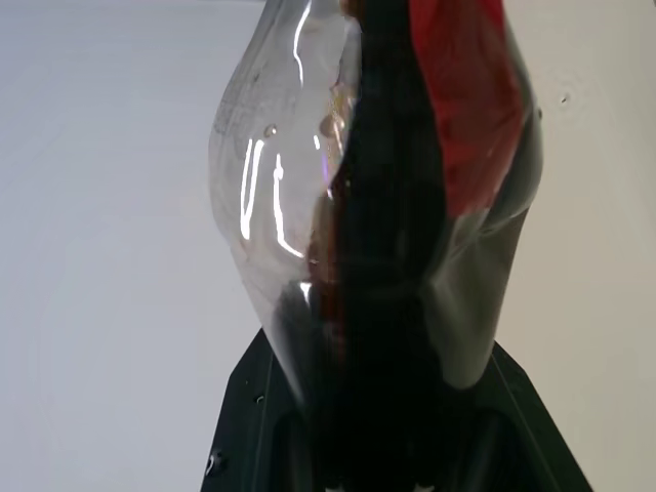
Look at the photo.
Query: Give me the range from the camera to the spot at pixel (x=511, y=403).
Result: It's about 0.068 meters away.
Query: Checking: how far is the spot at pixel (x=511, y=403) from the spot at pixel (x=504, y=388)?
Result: Estimated: 0.003 meters.
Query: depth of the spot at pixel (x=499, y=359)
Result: The depth is 0.079 meters.
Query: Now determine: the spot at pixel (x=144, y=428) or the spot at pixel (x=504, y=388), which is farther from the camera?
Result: The spot at pixel (x=144, y=428) is deeper.
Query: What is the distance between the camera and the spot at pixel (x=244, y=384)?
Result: Looks like 0.070 meters.
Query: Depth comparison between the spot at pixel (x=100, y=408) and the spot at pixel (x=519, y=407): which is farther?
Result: It's the spot at pixel (x=100, y=408).
